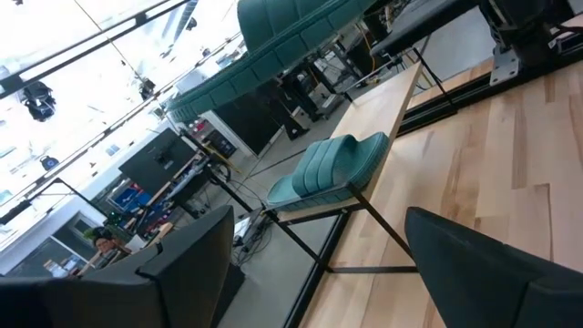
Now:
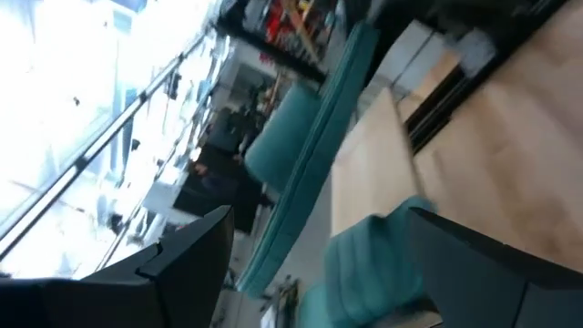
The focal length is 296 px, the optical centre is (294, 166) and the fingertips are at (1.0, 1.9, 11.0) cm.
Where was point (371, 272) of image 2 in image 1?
[329, 165]
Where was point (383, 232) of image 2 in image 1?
[352, 151]
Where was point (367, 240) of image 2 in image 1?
[337, 148]
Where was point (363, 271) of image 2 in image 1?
[325, 163]
